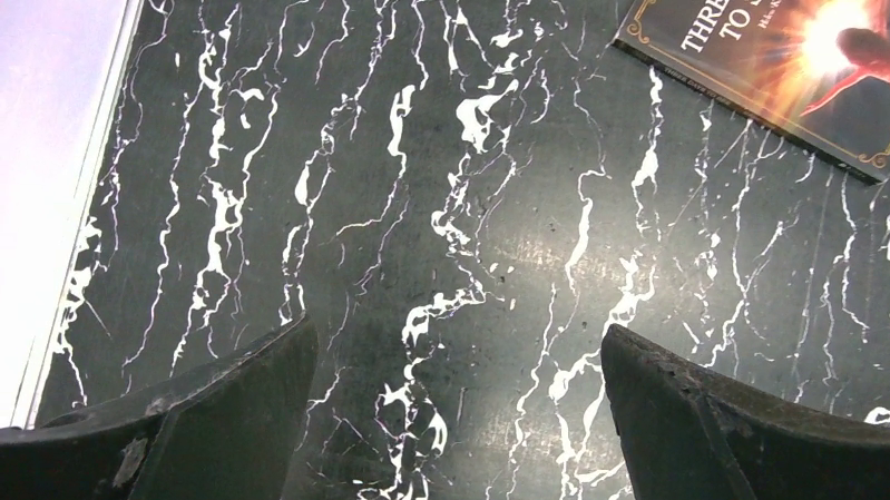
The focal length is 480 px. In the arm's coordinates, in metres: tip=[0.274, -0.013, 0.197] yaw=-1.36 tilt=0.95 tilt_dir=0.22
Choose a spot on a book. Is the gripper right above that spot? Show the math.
Book: pixel (824, 66)
Spot straight below the gripper: (462, 318)
Error right in the picture ≈ 0.249 m
Error up in the picture ≈ 0.175 m
Picture right, in the arm's axes = (cos(yaw), sin(yaw)) = (cos(-1.36), sin(-1.36)) = (0.209, -0.978)
Picture up, in the arm's axes = (-sin(yaw), cos(yaw)) = (0.978, 0.209)
Move = error right × picture right + error up × picture up = 0.249 × (0.209, -0.978) + 0.175 × (0.978, 0.209) = (0.223, -0.207) m
Target = tip + move = (0.274, -0.013) + (0.223, -0.207) = (0.497, -0.220) m
Distance to move = √(0.223² + (-0.207)²) = 0.304 m
Lined up (within 0.02 m)? 0.304 ≥ 0.02, so no
